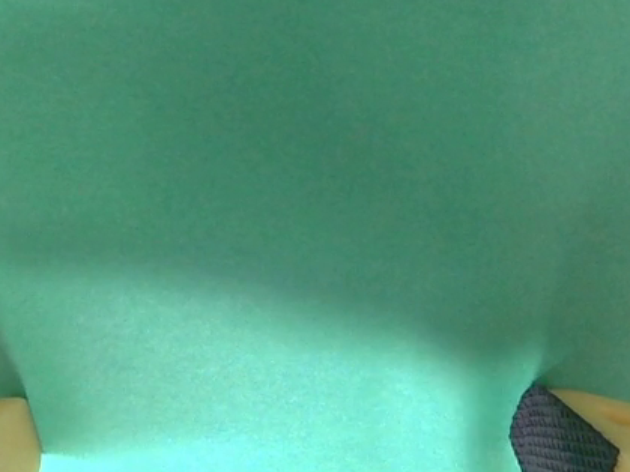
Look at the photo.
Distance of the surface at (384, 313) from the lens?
8.3 centimetres
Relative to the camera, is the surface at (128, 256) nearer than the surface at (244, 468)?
Yes
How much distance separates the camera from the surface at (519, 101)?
6.9 centimetres
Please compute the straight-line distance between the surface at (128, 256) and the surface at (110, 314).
1.0 centimetres
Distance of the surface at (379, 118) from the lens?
6.9 centimetres
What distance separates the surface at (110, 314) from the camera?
8.1 centimetres
